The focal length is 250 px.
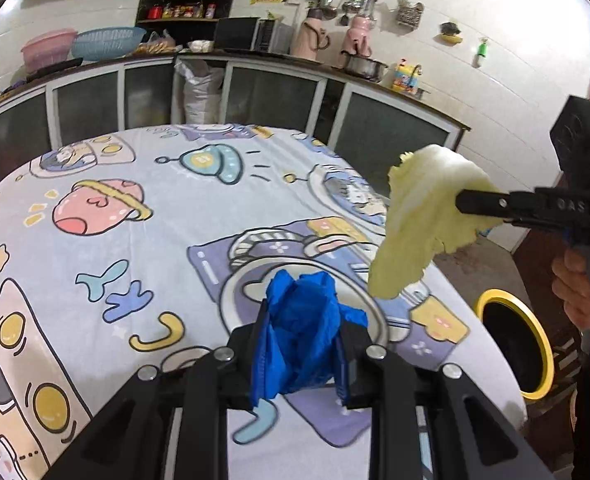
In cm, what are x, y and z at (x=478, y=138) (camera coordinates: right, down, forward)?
(131.7, -73.6, 137.0)

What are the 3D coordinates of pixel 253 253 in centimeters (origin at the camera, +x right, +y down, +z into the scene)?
(-4.9, 1.5, 29.4)

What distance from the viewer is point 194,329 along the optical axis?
202 millimetres

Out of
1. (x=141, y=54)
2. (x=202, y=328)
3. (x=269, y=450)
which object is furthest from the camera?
(x=141, y=54)

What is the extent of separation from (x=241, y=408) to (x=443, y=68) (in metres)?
1.952

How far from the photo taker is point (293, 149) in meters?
0.564

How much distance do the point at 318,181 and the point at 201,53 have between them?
1453 mm

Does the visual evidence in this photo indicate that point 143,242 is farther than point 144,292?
Yes

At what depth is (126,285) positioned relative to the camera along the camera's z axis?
213 millimetres

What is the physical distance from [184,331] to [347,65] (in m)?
1.395

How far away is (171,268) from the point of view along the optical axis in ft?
0.805

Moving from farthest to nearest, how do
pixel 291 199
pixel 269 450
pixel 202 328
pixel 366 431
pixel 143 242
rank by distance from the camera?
pixel 291 199
pixel 143 242
pixel 202 328
pixel 366 431
pixel 269 450

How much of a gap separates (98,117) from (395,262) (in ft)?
5.133

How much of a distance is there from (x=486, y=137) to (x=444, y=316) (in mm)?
1802

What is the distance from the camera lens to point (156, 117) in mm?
1432

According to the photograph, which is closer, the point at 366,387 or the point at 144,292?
the point at 366,387

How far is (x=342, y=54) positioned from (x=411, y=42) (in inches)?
21.89

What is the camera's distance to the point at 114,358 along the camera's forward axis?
0.156 meters

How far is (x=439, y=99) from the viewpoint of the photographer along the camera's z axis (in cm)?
134.5

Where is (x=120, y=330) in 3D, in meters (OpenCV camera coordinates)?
(-0.155, 0.080, 0.176)

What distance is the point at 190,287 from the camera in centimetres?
23.5

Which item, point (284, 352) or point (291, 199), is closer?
point (284, 352)

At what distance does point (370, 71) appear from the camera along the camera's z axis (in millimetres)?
1073
